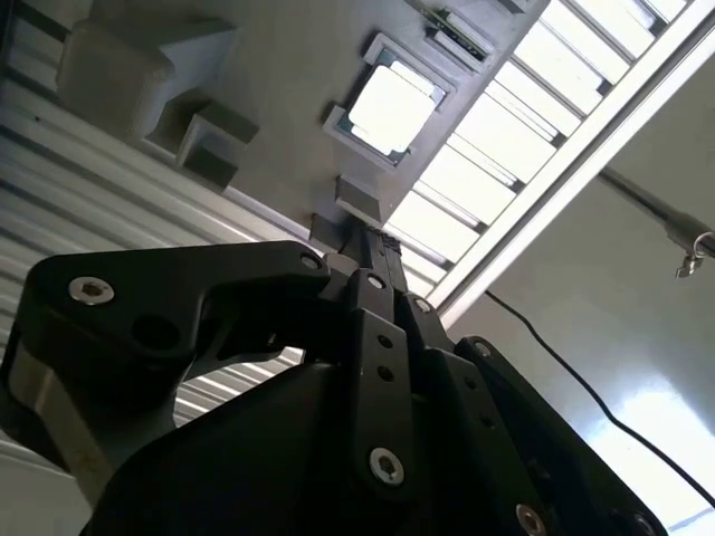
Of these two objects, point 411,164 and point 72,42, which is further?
point 411,164

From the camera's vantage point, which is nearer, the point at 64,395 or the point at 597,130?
the point at 64,395

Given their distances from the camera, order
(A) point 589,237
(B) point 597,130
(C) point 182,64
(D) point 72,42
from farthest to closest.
1. (A) point 589,237
2. (B) point 597,130
3. (C) point 182,64
4. (D) point 72,42

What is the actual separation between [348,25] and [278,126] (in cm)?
7.4

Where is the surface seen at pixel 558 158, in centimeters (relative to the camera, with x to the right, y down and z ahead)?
(13.9, -7.6, 30.4)

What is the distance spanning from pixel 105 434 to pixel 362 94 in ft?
0.78

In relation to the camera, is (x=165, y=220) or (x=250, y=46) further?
(x=165, y=220)

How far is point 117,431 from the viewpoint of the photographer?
0.06 metres

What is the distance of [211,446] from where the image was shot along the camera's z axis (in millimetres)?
62

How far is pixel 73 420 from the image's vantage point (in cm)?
6.4

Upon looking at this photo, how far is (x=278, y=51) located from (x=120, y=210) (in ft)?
0.54

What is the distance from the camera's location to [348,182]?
0.30 metres

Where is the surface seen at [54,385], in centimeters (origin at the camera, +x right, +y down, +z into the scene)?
(-4.7, 1.8, 6.7)

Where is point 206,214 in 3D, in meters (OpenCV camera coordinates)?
(-0.110, -0.038, 0.323)

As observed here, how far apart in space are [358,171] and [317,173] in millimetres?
27

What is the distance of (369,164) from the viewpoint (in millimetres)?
297

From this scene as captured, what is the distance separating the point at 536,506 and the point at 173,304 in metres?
0.07

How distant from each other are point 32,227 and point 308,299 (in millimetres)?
319

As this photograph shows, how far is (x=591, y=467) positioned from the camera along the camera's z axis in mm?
87

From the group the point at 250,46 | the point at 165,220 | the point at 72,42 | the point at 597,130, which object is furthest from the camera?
the point at 165,220

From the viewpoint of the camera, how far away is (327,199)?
1.020 ft

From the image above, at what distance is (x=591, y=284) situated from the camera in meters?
0.63

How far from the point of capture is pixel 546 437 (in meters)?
0.09
